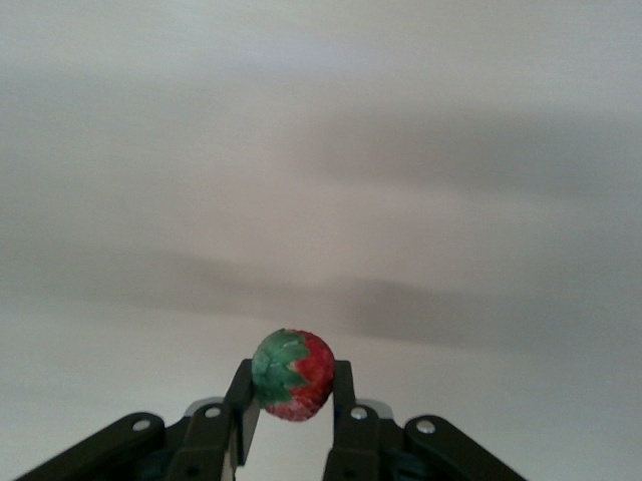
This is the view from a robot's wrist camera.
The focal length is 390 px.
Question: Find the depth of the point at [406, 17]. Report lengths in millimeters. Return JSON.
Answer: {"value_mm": 169}

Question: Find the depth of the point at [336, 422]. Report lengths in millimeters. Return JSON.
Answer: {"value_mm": 122}

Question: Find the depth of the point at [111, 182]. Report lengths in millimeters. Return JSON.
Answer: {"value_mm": 214}

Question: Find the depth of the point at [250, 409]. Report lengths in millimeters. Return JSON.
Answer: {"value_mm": 139}

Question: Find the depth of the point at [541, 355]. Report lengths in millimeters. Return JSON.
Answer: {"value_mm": 231}

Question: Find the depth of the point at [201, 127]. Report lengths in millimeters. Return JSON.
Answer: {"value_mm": 197}

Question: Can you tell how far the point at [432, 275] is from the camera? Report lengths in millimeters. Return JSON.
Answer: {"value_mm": 218}

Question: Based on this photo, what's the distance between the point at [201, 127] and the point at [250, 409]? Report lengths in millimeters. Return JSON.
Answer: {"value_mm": 137}

